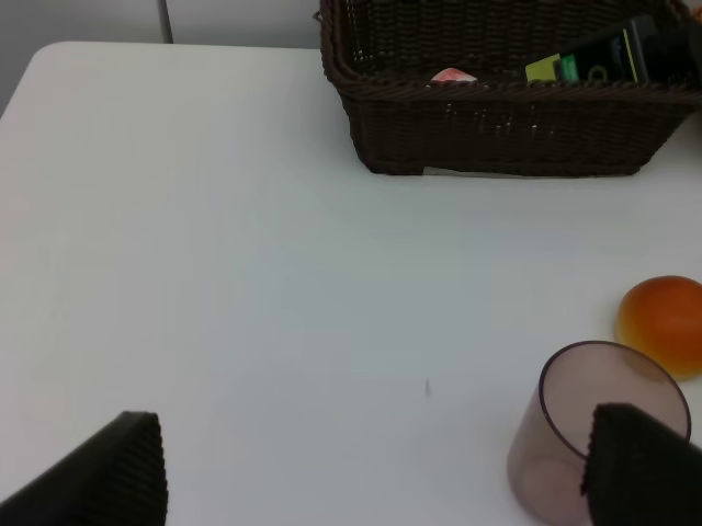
Query: In gripper-forward terms, how far away is the translucent cup at (586, 375) from the tips?
Result: ~18.6 cm
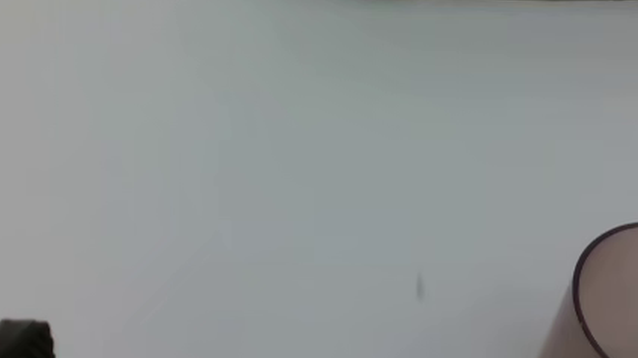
Query: In gripper-forward terms, how far away is the translucent cup at (637, 270) from the tips?
Result: ~18.6 cm
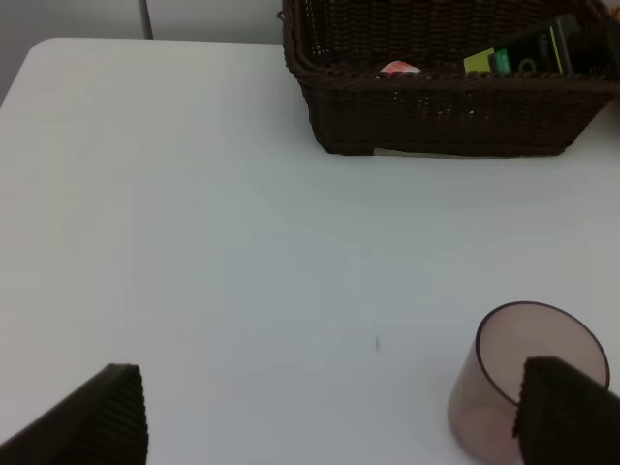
Query: In gripper-forward terms, how far away is the cup at (517, 331) from the tips?
Result: ~19.0 cm
